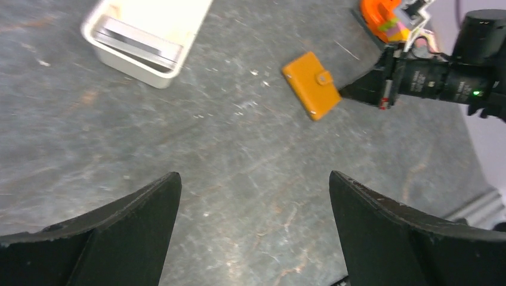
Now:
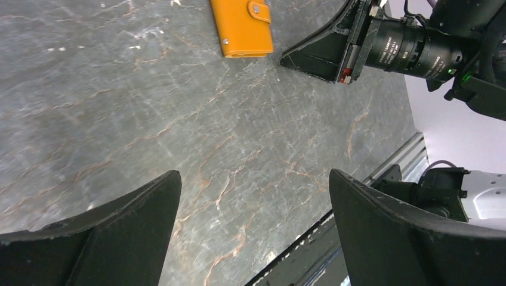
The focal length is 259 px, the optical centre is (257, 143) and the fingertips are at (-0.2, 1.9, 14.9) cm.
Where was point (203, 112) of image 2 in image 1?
[279, 157]
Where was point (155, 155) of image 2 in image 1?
[246, 185]
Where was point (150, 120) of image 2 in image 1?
[245, 161]
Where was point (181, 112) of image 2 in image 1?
[265, 157]
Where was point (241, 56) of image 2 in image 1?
[310, 116]
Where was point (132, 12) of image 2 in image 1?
[240, 93]
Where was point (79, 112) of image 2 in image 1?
[206, 153]
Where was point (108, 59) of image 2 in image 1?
[224, 122]
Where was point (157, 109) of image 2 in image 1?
[249, 154]
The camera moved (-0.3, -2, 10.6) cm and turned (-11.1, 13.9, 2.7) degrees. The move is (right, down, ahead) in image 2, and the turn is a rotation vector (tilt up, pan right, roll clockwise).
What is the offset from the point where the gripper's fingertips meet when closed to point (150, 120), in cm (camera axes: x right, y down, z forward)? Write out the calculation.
In image 1: (245, 161)
Lens distortion: small
Corrected for the turn = (245, 161) rotated by (11.1, -13.9, -2.7) degrees = (179, 112)
Disparity in x = 179 - 150 = 29 px
Pixels from centre = 179 - 257 = -78 px
Depth = (focal length · move right - pixels from centre · move ahead) / disparity = (259 · (-0.3) - (-78) · 10.6) / 29 = (-77.7 - (-826.8)) / 29 = 749.1 / 29 = 25.8 cm
Right of the camera = (x - centre x) · depth / focal length = (150 - 257) · 25.8 / 259 = -10.7 cm
Down from the camera = (y - centre y) · depth / focal length = (120 - 143) · 25.8 / 259 = -2.3 cm
From the fingertips = (right, down, depth) - fingertips = (-10.7, -2.3, 25.8) - (-0.2, 1.9, 14.9) = (-10.5, -4.2, 10.9) cm
Between the fingers? no
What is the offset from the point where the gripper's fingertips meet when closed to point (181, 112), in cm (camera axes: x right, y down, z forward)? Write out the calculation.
In image 1: (265, 157)
Lens distortion: small
Corrected for the turn = (265, 157) rotated by (11.1, -13.9, -2.7) degrees = (200, 107)
Disparity in x = 200 - 181 = 19 px
Pixels from centre = 200 - 257 = -57 px
Depth = (focal length · move right - pixels from centre · move ahead) / disparity = (259 · (-0.3) - (-57) · 10.6) / 19 = (-77.7 - (-604.2)) / 19 = 526.5 / 19 = 27.7 cm
Right of the camera = (x - centre x) · depth / focal length = (181 - 257) · 27.7 / 259 = -8.1 cm
Down from the camera = (y - centre y) · depth / focal length = (112 - 143) · 27.7 / 259 = -3.3 cm
From the fingertips = (right, down, depth) - fingertips = (-8.1, -3.3, 27.7) - (-0.2, 1.9, 14.9) = (-7.9, -5.2, 12.8) cm
Between the fingers? no
